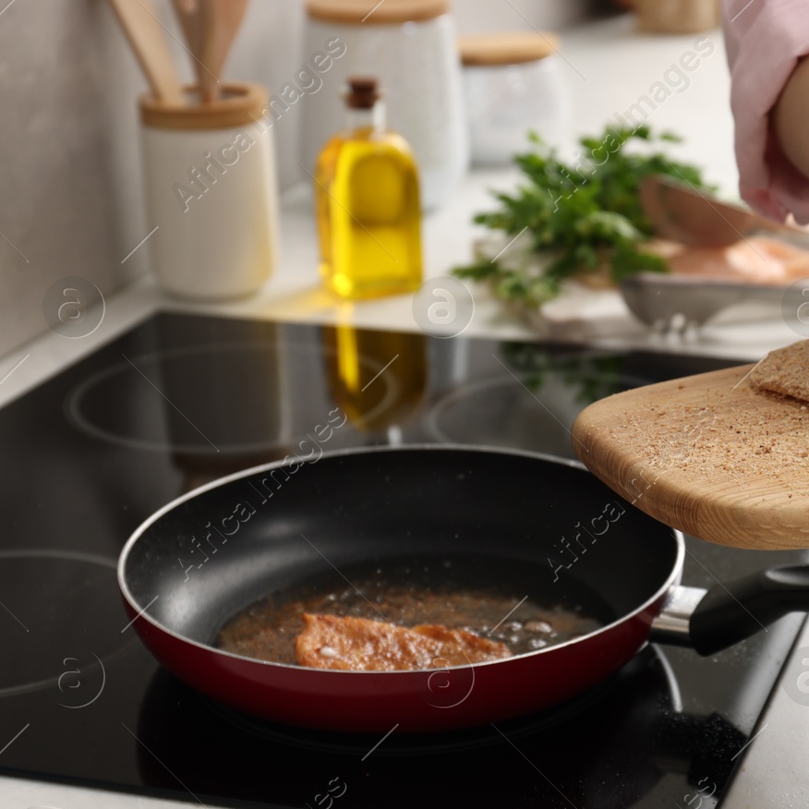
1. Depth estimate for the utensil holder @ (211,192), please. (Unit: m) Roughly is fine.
1.24 metres
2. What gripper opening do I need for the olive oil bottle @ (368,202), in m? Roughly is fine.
0.06 metres
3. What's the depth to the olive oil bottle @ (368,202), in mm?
1278 millimetres
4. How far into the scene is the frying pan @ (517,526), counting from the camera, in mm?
1005 millimetres
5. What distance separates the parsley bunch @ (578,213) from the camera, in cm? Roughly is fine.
130 centimetres
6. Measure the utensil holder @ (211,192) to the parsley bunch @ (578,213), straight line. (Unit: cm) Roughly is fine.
23 centimetres
